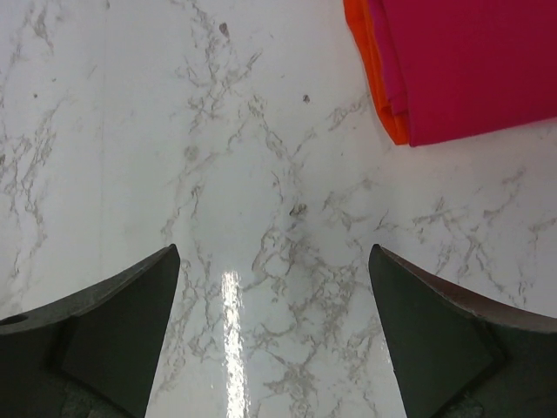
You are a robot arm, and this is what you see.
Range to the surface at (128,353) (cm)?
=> ~10.1 cm
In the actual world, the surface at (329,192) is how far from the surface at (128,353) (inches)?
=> ~6.6 in
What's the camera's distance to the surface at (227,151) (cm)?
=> ~25.8 cm
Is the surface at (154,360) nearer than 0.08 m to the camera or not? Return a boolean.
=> false
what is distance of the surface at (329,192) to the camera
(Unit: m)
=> ~0.237 m
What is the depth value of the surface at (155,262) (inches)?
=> ~4.9 in
